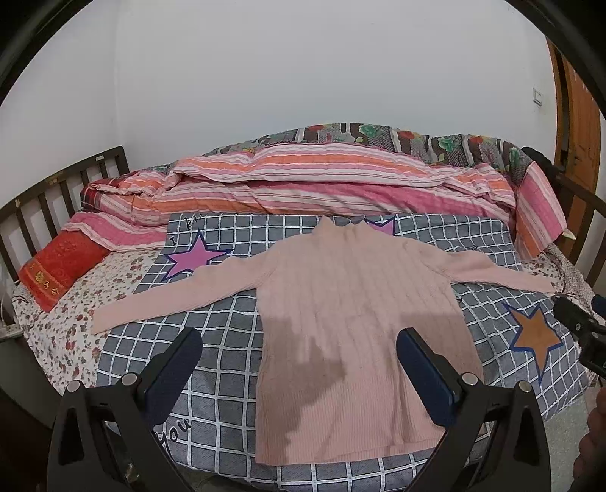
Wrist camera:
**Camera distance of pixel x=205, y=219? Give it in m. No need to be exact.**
0.59

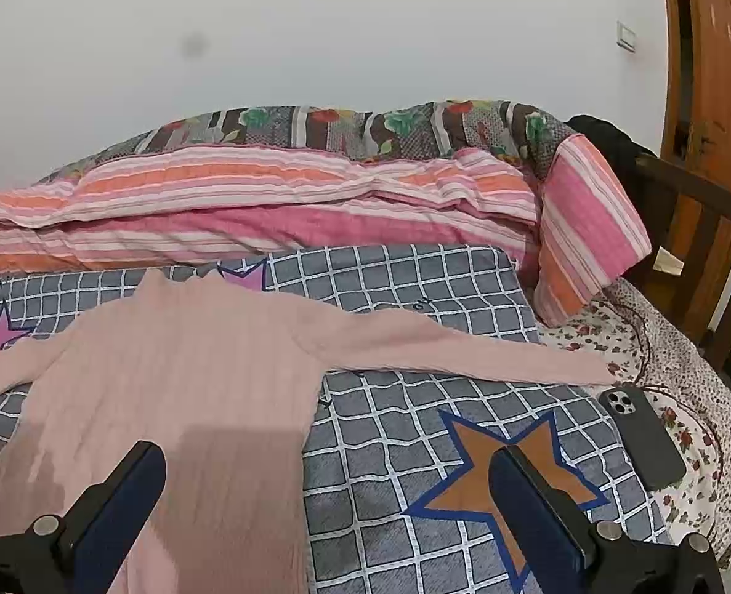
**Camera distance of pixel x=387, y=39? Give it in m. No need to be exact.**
0.66

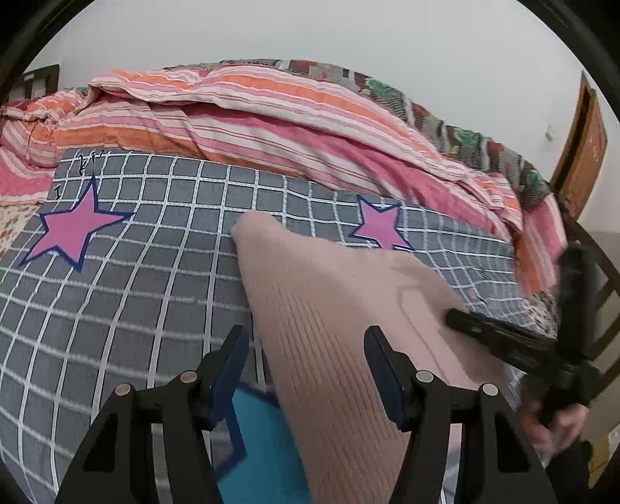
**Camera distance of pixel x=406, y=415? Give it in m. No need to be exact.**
0.06

